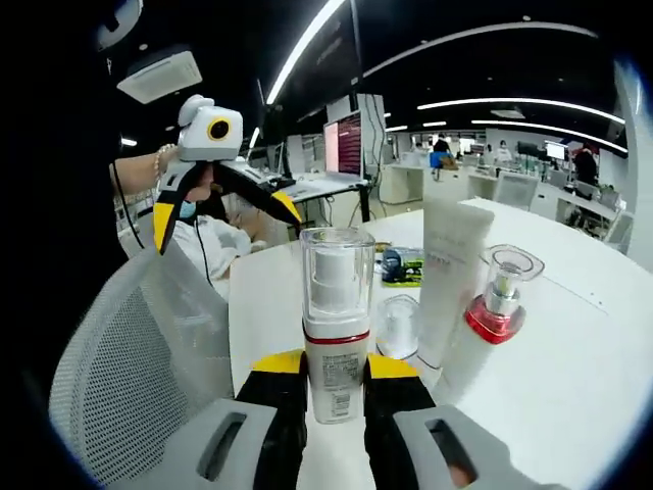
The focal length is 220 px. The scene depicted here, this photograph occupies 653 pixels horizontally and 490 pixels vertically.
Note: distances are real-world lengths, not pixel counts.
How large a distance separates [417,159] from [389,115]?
2.60m

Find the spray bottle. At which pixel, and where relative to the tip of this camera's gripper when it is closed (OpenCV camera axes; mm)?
(336, 327), offset (-13, -28, -48)

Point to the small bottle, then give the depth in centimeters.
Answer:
(396, 327), 13.3 centimeters

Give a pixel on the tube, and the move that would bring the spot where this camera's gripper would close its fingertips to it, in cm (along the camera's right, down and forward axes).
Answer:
(449,271), offset (6.8, -4.4, 1.3)

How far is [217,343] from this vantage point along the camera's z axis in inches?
11.26

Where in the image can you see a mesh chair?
(133, 347)

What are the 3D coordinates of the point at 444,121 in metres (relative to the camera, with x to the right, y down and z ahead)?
(2.693, -3.412, 4.274)

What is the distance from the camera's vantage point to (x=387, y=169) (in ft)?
12.04

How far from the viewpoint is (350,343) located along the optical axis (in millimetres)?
82

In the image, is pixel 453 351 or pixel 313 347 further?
pixel 453 351

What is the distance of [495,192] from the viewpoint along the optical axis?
4.387 ft

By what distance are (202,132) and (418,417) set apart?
0.28 m

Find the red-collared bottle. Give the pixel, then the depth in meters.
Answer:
(490, 316), 0.102 meters

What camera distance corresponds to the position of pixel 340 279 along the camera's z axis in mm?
74

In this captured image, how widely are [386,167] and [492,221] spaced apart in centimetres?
398.6

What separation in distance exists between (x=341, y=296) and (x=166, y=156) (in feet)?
0.94

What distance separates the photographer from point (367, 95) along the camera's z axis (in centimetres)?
389.9

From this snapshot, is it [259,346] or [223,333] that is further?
[223,333]

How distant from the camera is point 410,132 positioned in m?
4.74

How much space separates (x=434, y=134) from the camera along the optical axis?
178.98 inches

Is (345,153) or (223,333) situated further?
(345,153)

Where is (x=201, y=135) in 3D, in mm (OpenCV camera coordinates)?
(-151, -131, 172)
